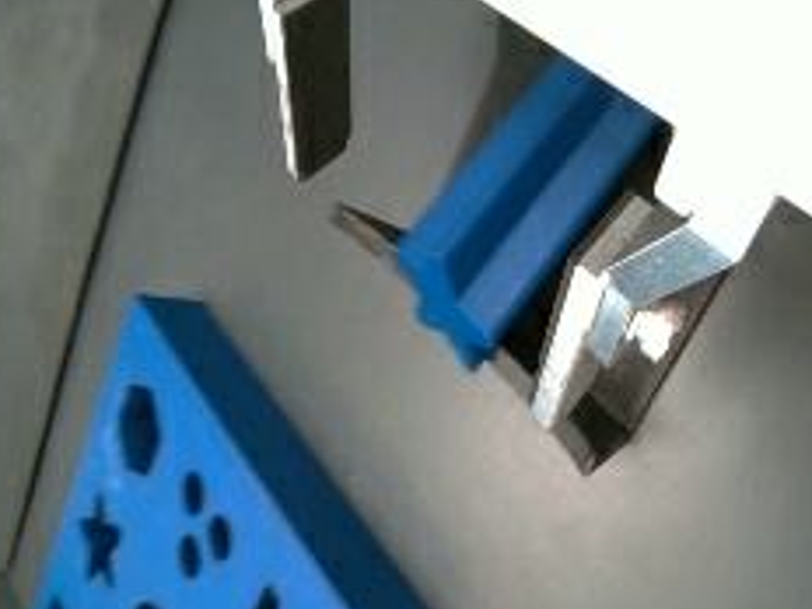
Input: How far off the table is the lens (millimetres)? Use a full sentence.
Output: The camera is 248 mm above the table.
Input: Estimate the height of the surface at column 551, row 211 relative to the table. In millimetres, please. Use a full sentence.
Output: Relative to the table, the height of the surface at column 551, row 211 is 62 mm.
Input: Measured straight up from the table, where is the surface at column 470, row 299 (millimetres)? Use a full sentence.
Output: Relative to the table, the height of the surface at column 470, row 299 is 84 mm.
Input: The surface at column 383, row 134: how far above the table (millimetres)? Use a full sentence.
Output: Measured up from the table, the surface at column 383, row 134 is at 0 mm.
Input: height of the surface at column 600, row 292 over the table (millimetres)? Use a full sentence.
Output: Relative to the table, the height of the surface at column 600, row 292 is 137 mm.
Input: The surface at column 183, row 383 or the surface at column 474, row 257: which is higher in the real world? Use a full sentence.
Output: The one that's higher is the surface at column 474, row 257.
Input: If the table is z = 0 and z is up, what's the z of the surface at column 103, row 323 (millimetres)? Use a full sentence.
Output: Relative to the table, the height of the surface at column 103, row 323 is 0 mm.
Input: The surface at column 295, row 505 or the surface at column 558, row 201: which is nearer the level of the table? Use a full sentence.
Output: Of the surface at column 295, row 505 and the surface at column 558, row 201, the surface at column 295, row 505 is lower.
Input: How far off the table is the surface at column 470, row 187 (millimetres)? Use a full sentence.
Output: Relative to the table, the height of the surface at column 470, row 187 is 70 mm.
